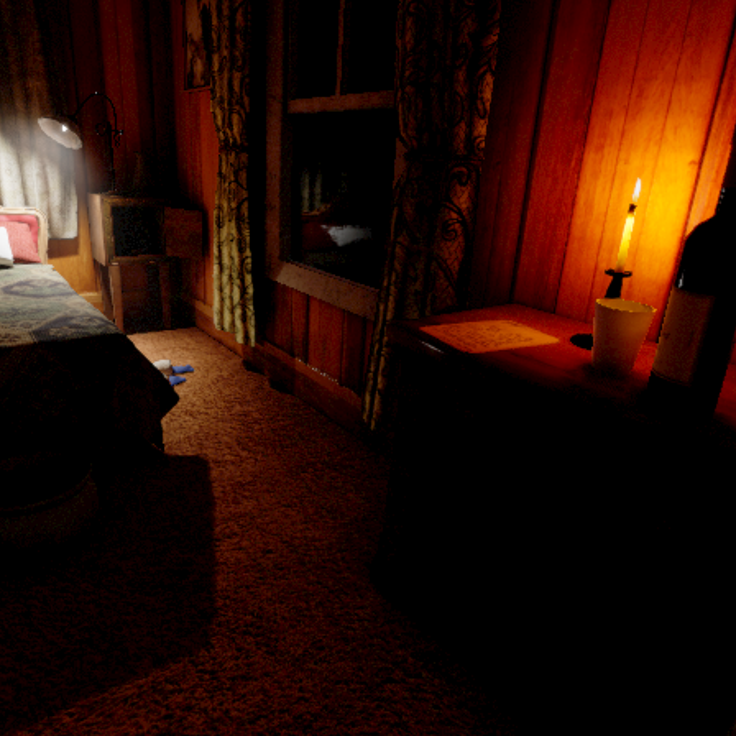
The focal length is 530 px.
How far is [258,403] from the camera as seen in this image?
2.74m

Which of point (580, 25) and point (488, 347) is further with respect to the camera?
point (580, 25)

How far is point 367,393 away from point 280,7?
1.80m

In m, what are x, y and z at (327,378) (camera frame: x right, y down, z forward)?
(-0.20, 0.05, 2.57)

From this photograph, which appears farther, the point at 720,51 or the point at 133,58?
the point at 133,58

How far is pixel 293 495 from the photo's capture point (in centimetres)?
201

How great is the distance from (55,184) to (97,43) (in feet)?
3.07

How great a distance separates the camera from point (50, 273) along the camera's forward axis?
295cm

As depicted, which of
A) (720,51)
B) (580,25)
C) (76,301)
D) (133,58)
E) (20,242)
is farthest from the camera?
(133,58)

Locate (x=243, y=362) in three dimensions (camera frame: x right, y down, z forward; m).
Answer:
(-0.77, -0.04, 3.28)

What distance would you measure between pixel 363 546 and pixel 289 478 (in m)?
0.48

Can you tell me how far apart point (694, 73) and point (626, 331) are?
646mm

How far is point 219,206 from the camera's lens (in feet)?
9.35

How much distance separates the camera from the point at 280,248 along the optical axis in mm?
2695

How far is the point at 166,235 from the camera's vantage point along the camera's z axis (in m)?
3.52

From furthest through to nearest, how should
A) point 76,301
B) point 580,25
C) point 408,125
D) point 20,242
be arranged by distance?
1. point 20,242
2. point 76,301
3. point 408,125
4. point 580,25

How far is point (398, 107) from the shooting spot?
168 cm

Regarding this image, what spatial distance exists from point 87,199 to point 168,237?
1.87ft

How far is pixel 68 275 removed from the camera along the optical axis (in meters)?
3.60

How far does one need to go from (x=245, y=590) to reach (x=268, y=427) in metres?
1.01

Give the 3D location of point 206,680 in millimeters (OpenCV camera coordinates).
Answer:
(-385, 743, 1299)

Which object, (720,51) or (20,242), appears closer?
(720,51)

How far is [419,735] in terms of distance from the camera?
121cm
